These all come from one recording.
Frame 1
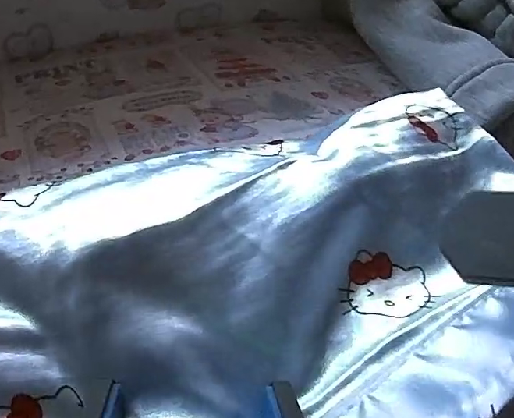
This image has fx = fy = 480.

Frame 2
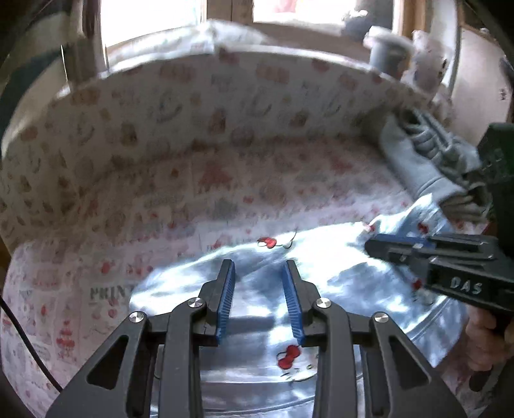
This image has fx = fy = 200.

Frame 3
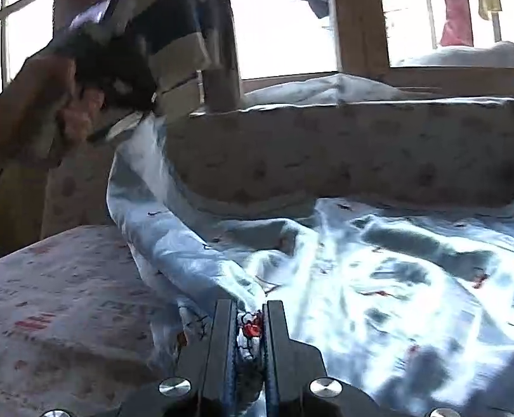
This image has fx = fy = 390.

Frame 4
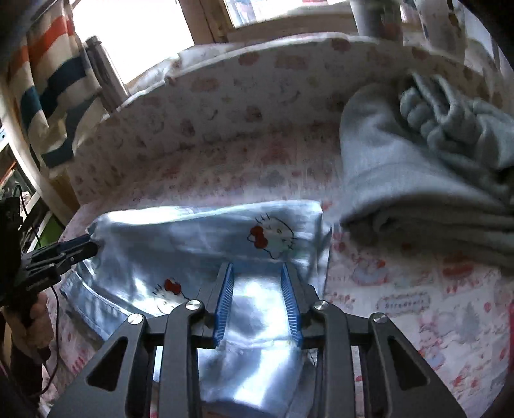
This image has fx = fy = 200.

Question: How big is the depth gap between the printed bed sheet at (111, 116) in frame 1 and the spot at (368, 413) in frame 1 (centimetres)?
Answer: 13.0cm, approximately.

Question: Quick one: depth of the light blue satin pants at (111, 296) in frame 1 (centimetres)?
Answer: Close to 12.1cm.

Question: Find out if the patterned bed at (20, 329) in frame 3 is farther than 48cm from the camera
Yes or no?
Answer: no

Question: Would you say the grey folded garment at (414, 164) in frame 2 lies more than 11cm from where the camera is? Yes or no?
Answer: yes

